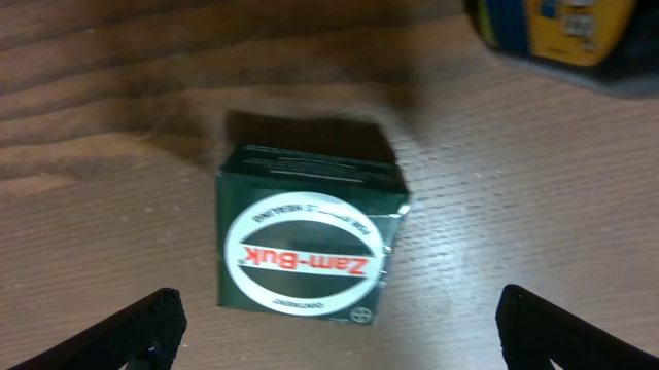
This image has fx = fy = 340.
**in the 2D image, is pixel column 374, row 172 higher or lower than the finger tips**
Higher.

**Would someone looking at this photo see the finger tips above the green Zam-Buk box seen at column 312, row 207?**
No.

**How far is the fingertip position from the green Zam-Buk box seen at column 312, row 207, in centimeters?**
~3.0 cm.

